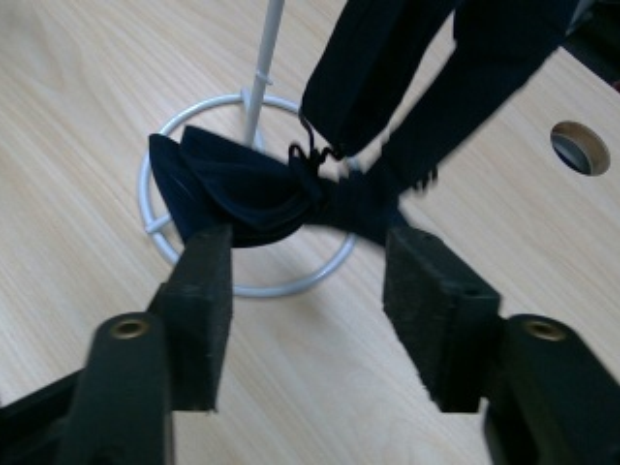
### What's the depth of pixel x=163, y=130 in this frame (centimeters)?
25.4 centimeters

### What's nearer the camera in this picture, pixel x=61, y=144 or pixel x=591, y=272?
Pixel x=61, y=144

### Pixel x=605, y=237 vs pixel x=235, y=390: how much deeper into the scene is the first (centimeters)?
10.0 centimeters

### What's the range from the camera to pixel x=545, y=132 (centimeters)?
33.6 centimeters

### please estimate depth for pixel x=361, y=281
Give it in centimeters.
25.0 centimeters

